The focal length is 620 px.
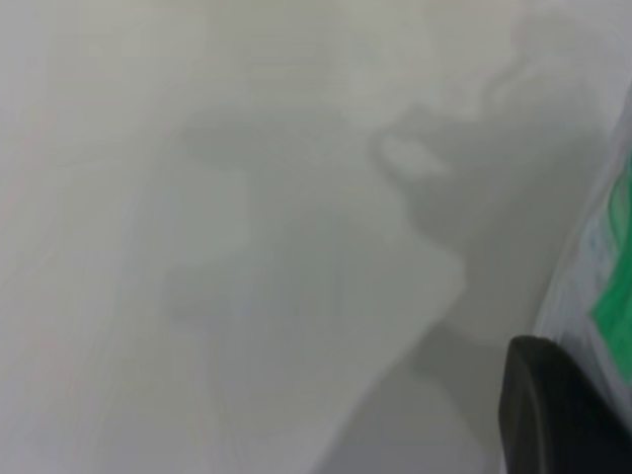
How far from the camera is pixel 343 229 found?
315mm

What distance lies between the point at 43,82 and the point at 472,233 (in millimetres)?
246

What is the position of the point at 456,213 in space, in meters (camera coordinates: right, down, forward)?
(0.072, -0.012, 0.318)

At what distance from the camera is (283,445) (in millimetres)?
270

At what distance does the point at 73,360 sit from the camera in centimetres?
28.2

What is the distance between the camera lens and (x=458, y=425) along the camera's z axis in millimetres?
274

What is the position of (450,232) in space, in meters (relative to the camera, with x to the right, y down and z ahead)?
(0.068, -0.002, 0.315)

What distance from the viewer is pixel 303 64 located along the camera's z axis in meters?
0.356

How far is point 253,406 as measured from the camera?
27.8 cm

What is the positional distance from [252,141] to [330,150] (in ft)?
0.139

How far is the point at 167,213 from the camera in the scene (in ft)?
1.041

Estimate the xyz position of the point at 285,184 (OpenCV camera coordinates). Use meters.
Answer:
(-0.016, -0.027, 0.325)

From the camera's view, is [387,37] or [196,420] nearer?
[196,420]

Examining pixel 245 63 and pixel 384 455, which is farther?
pixel 245 63

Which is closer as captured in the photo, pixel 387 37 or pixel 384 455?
pixel 384 455

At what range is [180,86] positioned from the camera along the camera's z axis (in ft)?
1.146

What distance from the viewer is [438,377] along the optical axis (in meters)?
0.285

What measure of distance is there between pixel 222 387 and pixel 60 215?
0.397 ft

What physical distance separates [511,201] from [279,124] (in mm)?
130

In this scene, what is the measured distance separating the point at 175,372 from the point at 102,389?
3.2cm

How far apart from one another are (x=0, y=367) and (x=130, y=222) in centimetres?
8.7
